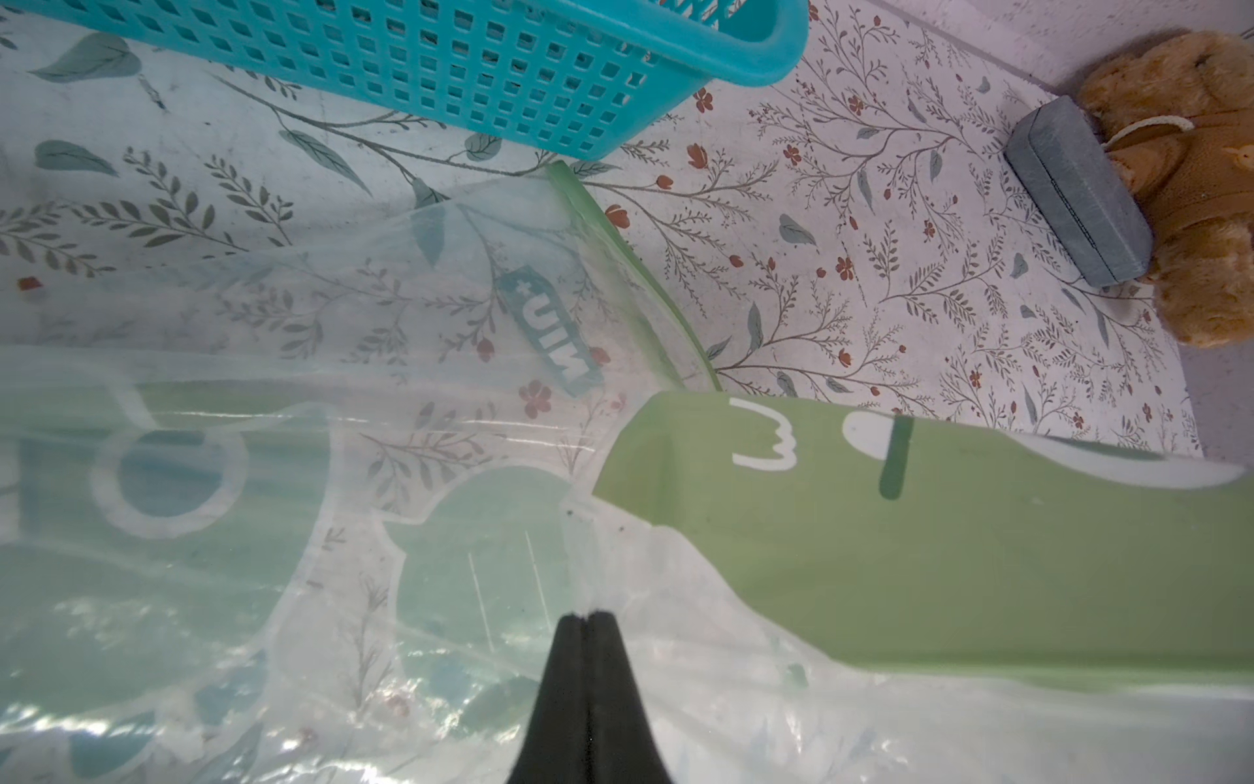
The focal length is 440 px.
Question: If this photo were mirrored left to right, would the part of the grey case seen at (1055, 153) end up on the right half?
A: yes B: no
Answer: B: no

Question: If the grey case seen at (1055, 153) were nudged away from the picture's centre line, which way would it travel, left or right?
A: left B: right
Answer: B: right

